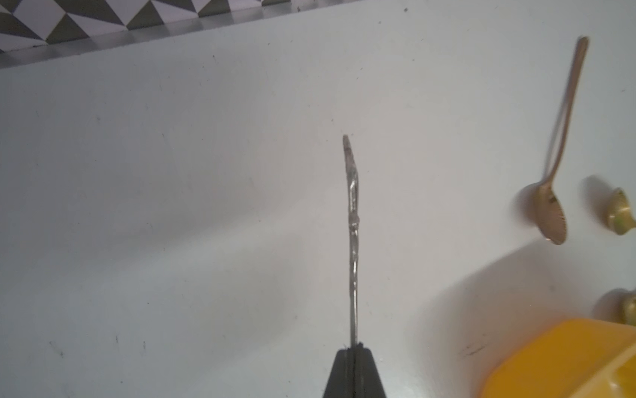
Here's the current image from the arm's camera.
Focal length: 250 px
**Tell me how far into the scene pixel (511, 118) sits, measured from the camera.**
23.3 cm

**I'd like to know the distance between pixel (511, 118) and pixel (126, 14).**
32.6 cm

**Estimate depth: pixel (126, 14).**
19.5 cm

**How much distance separates the camera from pixel (336, 145)?**
21.0 cm

**what is distance of pixel (431, 288) to the camera**
19.7 cm

**Give me the depth of pixel (633, 169).**
24.2 cm

**Is pixel (598, 81) further away from the camera than pixel (42, 121)? True or false?**
true

